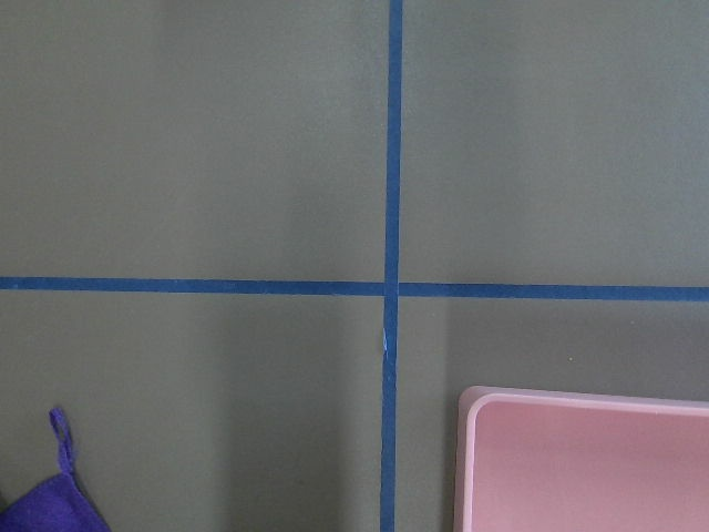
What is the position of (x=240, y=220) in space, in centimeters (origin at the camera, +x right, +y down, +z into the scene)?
(-8.7, -3.4, 38.9)

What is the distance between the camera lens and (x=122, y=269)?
0.392 meters

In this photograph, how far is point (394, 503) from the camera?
0.362 m

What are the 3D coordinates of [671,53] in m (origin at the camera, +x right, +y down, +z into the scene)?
(0.234, -0.156, 0.378)

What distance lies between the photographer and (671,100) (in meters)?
0.374

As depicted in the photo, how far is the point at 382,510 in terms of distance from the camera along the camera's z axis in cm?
36.2

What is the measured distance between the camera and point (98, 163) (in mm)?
401

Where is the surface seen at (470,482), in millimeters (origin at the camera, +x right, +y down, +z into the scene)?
(58, 111, 260)

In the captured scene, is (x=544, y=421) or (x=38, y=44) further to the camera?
(x=38, y=44)

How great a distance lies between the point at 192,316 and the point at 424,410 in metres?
0.185

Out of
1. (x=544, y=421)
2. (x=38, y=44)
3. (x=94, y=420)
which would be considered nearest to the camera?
(x=544, y=421)

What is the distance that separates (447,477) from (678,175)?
0.273 metres

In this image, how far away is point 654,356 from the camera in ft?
1.176

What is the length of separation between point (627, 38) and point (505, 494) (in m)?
0.343

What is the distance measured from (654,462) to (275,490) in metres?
0.263

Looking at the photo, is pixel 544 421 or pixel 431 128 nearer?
pixel 544 421

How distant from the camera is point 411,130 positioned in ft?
1.267

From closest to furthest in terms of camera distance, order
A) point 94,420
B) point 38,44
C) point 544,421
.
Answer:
point 544,421 < point 94,420 < point 38,44

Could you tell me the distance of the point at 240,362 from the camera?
37.9 cm

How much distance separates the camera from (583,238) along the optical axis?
1.214ft

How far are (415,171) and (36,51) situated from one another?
323mm

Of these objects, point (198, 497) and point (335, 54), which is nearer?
point (198, 497)

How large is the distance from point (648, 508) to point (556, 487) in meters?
0.062
